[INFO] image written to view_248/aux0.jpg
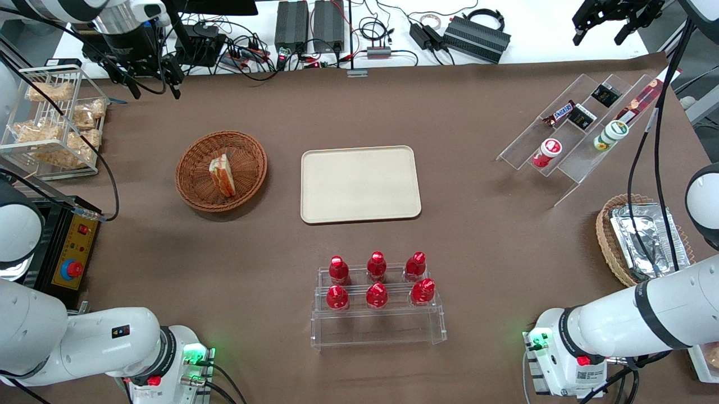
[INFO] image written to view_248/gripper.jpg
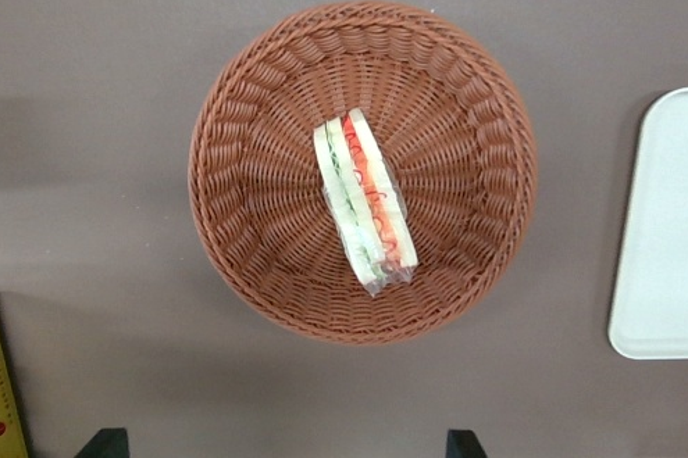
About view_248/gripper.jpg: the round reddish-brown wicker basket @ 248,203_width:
11.4 inches
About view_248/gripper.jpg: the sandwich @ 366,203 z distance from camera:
16.5 inches
